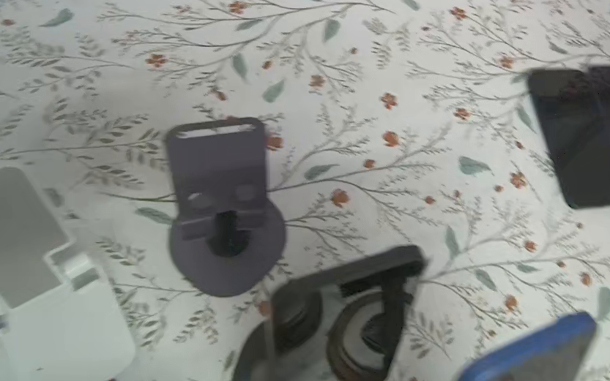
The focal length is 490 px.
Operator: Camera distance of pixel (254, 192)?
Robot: 33.7 cm
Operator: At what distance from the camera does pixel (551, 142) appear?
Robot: 43.5 cm
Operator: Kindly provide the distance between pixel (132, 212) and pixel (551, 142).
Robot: 36.5 cm
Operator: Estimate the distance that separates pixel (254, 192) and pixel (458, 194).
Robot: 18.3 cm
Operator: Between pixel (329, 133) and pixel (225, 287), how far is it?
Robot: 14.5 cm
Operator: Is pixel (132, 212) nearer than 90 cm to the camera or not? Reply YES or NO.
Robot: YES
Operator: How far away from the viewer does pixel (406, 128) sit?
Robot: 44.0 cm
